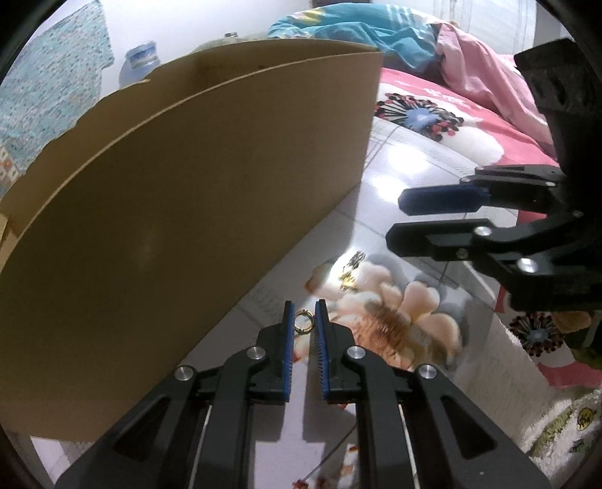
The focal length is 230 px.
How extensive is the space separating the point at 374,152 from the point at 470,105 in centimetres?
33.2

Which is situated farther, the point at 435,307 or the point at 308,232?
the point at 308,232

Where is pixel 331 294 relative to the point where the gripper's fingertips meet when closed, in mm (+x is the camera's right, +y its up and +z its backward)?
(18, 11, -5)

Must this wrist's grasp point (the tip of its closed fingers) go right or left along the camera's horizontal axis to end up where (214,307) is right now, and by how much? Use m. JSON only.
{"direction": "left", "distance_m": 0.045}

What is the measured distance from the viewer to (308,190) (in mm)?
123

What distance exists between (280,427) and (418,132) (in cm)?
30.8

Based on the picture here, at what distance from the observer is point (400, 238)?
0.11 m

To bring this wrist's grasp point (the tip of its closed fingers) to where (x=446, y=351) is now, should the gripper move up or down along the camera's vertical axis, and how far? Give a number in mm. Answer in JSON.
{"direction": "down", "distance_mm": 24}

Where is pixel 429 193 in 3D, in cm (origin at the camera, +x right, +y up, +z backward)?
(6.7, 3.1, -10.5)

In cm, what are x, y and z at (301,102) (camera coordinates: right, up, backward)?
(0.0, 5.8, -7.5)

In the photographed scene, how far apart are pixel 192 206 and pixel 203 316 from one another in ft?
0.21

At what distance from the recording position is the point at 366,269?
5.64 inches

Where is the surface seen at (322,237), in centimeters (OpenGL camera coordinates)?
(1.4, 1.1, -15.7)

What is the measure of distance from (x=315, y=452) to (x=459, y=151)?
0.30 meters

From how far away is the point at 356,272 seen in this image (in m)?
0.14

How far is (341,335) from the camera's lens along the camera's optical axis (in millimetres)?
89

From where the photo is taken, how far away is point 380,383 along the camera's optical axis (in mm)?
61

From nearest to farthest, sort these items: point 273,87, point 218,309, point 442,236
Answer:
1. point 273,87
2. point 442,236
3. point 218,309

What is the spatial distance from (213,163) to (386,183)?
0.522 ft

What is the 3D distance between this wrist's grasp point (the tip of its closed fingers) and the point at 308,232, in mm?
56

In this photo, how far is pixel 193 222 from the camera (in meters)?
0.07

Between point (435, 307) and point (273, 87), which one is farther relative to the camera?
point (435, 307)

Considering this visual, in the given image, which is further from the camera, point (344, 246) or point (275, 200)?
point (344, 246)

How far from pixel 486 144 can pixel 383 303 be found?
256 millimetres

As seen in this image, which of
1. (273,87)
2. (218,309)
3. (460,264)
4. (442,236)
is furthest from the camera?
(460,264)

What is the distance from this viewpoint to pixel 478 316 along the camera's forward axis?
120 millimetres

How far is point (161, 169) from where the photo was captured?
0.05 metres
